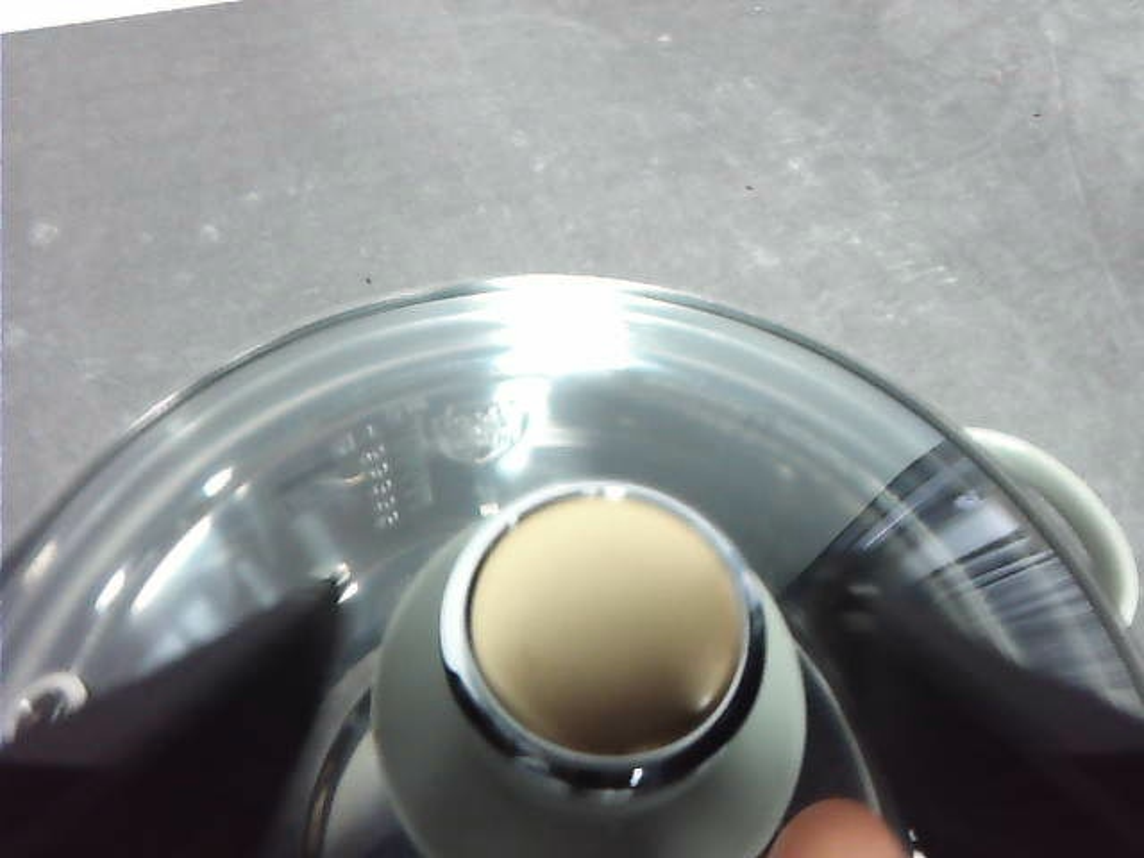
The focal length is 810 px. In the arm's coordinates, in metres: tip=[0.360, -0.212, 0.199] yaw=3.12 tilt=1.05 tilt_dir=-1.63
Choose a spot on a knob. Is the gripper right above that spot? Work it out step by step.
Knob: at (605, 624)
Spot straight below the gripper: (592, 625)
Offset right in the image: about 0.000 m
Offset up in the image: about -0.007 m
Image right, in the arm's axes = (cos(yaw), sin(yaw)) = (cos(3.12), sin(3.12)) = (-1.000, 0.022)
Image up, in the arm's axes = (-sin(yaw), cos(yaw)) = (-0.022, -1.000)
Move = offset right * image right + offset up * image up = 0.000 * (-1.000, 0.022) + (-0.007) * (-0.022, -1.000) = (0.000, 0.007) m
Target = tip + move = (0.360, -0.212) + (0.000, 0.007) = (0.360, -0.205) m
Length of the move = sqrt(0.000^2 + 0.007^2) = 0.007 m
Lined up (within 0.02 m)? 0.007 < 0.02, so yes
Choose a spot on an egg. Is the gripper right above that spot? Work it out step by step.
Egg: at (839, 830)
Spot straight below the gripper: (592, 625)
Offset right in the image: about 0.068 m
Offset up in the image: about -0.003 m
Image right, in the arm's axes = (cos(yaw), sin(yaw)) = (cos(3.12), sin(3.12)) = (-1.000, 0.022)
Image up, in the arm's axes = (-sin(yaw), cos(yaw)) = (-0.022, -1.000)
Move = offset right * image right + offset up * image up = 0.068 * (-1.000, 0.022) + (-0.003) * (-0.022, -1.000) = (-0.068, 0.004) m
Target = tip + move = (0.360, -0.212) + (-0.068, 0.004) = (0.292, -0.208) m
Length of the move = sqrt((-0.068)^2 + 0.004^2) = 0.068 m
Lined up (within 0.02 m)? 0.068 >= 0.02, so no
